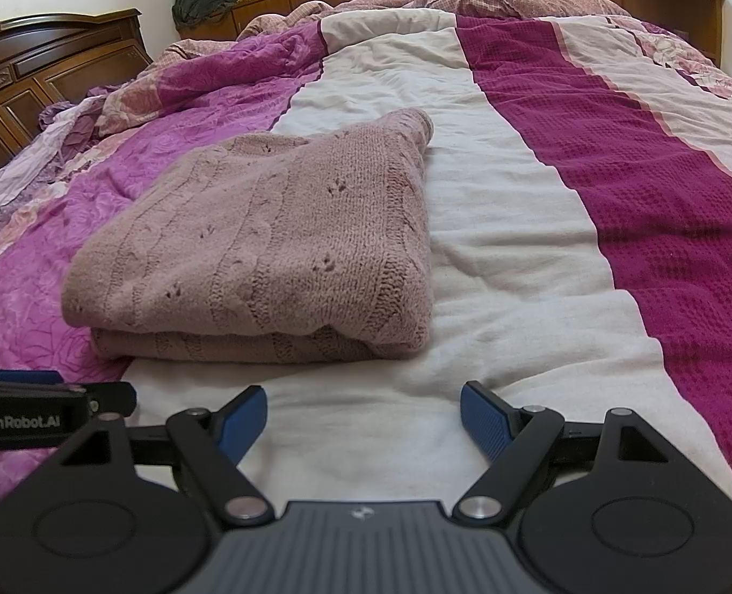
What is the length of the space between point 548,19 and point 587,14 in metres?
0.29

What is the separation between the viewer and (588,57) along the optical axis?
1.665 feet

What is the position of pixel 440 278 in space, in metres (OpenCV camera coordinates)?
(0.040, -0.010, 0.211)

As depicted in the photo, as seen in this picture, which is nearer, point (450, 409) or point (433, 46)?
point (450, 409)

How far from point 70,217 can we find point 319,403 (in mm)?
464

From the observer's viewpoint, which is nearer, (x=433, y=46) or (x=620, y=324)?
(x=620, y=324)

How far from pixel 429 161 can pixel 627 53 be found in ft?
1.92

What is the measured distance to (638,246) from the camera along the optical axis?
19.9cm

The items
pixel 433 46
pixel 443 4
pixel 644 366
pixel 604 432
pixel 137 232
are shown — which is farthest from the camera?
pixel 443 4

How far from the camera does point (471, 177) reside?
273mm

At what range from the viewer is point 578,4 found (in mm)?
739

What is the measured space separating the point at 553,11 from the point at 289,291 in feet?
3.30

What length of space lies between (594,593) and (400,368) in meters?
0.14

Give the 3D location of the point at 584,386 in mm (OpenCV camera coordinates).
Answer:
(79, 33, 127)

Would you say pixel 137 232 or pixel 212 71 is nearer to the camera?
pixel 137 232

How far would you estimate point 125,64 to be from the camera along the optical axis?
1434 mm

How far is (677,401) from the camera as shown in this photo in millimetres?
114

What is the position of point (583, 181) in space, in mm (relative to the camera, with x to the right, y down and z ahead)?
(156, -83, 248)

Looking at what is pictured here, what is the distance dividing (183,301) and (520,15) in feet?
3.09

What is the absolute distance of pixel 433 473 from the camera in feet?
0.43

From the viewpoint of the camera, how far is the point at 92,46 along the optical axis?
125.8 centimetres

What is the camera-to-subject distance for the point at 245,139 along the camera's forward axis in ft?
1.02

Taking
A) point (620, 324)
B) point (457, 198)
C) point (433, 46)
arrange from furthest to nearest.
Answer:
point (433, 46), point (457, 198), point (620, 324)
